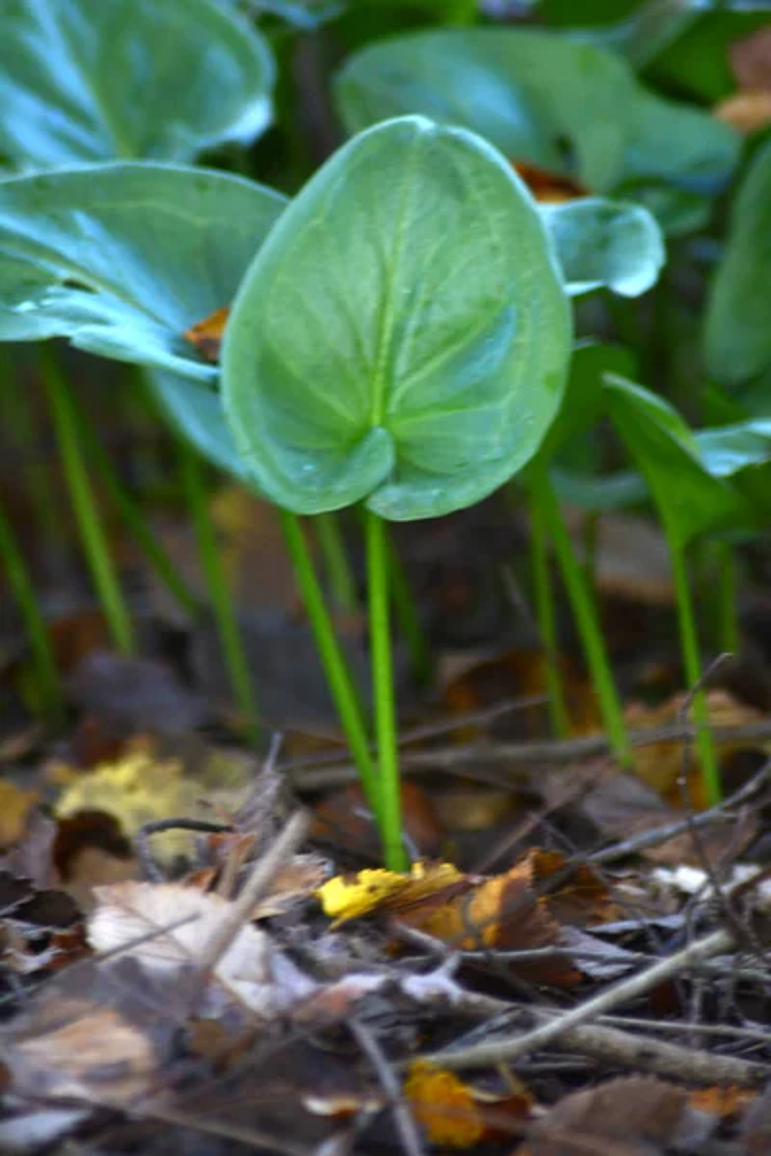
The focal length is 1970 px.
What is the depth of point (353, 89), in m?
0.735
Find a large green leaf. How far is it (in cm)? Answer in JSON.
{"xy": [540, 106], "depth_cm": 73.8}
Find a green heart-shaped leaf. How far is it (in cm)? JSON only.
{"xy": [399, 330], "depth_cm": 53.7}
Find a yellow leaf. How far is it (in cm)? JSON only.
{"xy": [384, 889], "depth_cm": 50.0}
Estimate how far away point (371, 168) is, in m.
0.518
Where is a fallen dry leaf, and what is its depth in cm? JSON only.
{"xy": [187, 937], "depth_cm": 47.2}
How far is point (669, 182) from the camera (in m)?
0.737
